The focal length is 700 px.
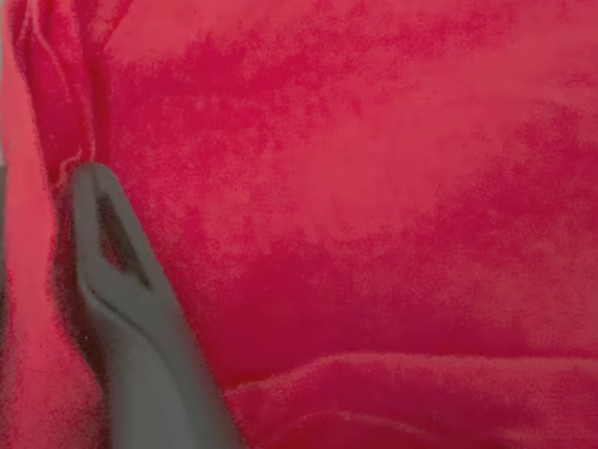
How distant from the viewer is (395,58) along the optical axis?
12.8 cm

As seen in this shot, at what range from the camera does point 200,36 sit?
13.0 centimetres

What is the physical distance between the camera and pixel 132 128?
0.129 m

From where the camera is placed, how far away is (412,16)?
0.423 feet

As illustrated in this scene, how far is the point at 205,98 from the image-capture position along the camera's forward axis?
0.129m

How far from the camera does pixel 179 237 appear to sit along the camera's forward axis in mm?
121

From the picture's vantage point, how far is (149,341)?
7.5 cm

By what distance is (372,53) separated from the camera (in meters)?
0.128
